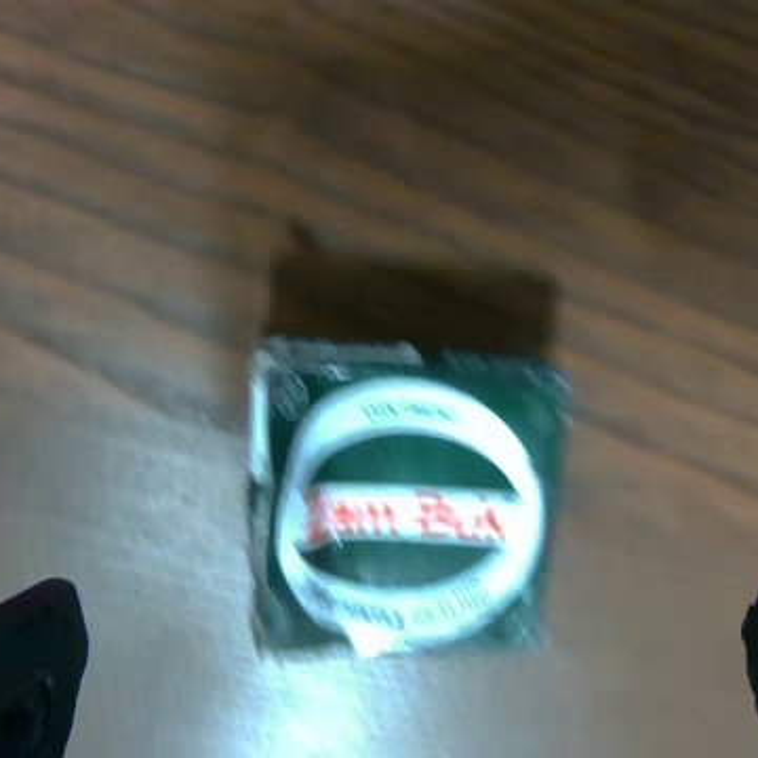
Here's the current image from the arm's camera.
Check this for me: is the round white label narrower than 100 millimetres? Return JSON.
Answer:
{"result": true}
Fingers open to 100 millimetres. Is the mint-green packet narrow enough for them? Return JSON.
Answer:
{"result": true}
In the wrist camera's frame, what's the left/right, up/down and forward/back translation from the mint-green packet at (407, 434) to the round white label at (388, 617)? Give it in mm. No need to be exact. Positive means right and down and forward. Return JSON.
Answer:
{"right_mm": -4, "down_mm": 38, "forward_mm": 6}
